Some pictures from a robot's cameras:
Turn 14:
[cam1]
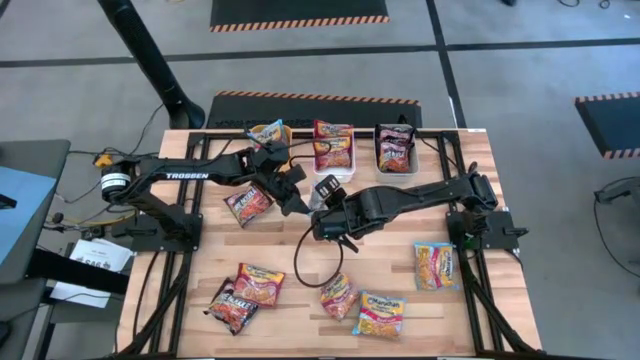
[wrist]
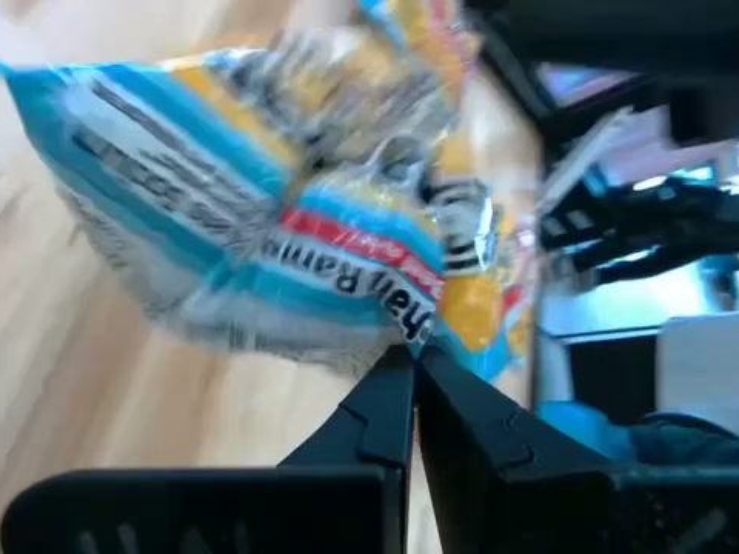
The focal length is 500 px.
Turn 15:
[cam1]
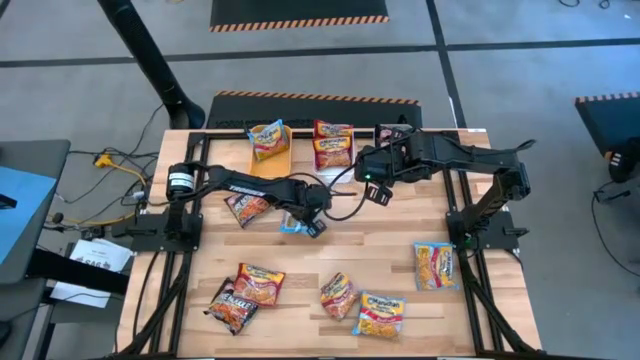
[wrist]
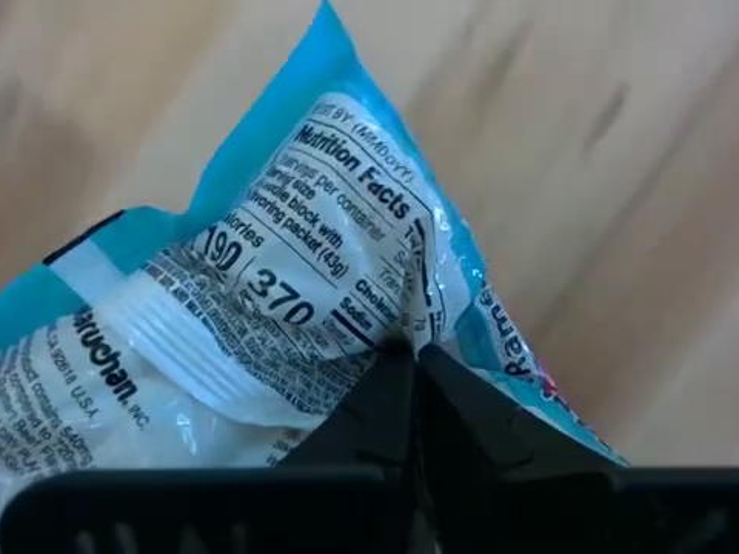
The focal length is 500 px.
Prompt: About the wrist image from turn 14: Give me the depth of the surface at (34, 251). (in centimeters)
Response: Approx. 21.1 centimeters.

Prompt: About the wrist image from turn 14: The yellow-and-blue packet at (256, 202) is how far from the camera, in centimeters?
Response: Approx. 11.1 centimeters.

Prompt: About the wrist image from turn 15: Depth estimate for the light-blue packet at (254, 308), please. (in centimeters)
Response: Approx. 9.7 centimeters.

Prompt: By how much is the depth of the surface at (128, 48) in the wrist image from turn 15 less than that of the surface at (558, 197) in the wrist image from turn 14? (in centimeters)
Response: 53.3 centimeters.

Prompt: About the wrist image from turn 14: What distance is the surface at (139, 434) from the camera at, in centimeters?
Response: Approx. 22.8 centimeters.

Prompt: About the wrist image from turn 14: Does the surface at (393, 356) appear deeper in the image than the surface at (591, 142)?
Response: No.

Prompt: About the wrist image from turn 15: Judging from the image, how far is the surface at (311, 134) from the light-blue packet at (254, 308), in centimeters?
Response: Approx. 3.5 centimeters.

